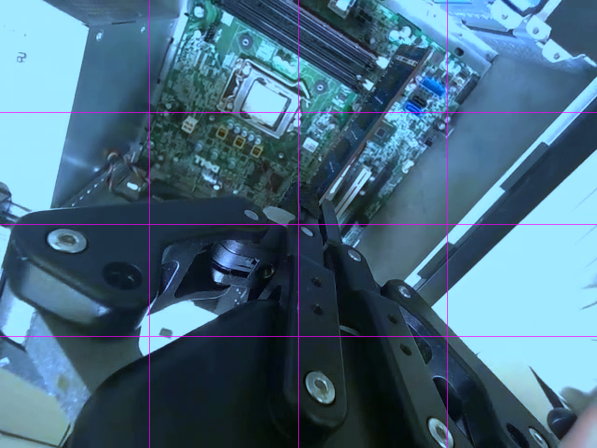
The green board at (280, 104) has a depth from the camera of three hundred thirty-nine millimetres.
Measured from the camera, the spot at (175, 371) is sixty-one millimetres away.
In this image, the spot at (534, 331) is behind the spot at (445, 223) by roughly five hundred twenty-two millimetres.
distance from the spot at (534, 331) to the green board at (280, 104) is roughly seven hundred ninety-four millimetres
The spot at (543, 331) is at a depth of seven hundred ninety-two millimetres.
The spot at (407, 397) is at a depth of sixty-seven millimetres.
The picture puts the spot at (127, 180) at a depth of three hundred thirty-eight millimetres.
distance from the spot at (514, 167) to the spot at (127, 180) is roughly three hundred nine millimetres
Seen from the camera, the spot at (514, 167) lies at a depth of two hundred eleven millimetres.
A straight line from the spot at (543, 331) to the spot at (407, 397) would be nine hundred eleven millimetres long.
